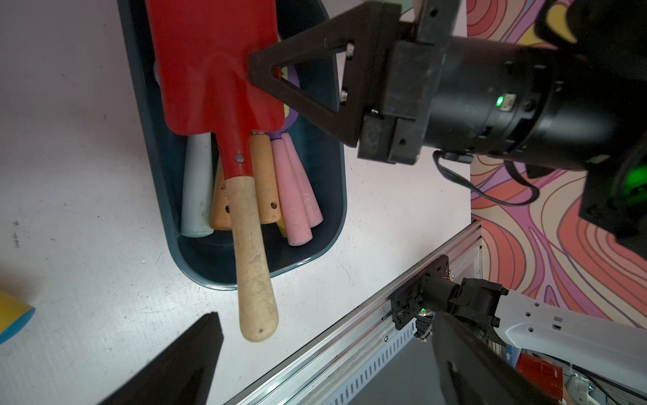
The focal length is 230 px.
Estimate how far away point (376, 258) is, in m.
0.384
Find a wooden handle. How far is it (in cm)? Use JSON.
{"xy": [257, 304], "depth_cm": 12.6}
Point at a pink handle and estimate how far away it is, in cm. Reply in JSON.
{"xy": [293, 210], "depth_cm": 22.2}
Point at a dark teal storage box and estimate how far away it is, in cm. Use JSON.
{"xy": [192, 256], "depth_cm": 17.6}
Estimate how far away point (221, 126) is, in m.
0.138
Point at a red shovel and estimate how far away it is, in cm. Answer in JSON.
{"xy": [207, 34], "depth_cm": 12.9}
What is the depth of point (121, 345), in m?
0.193
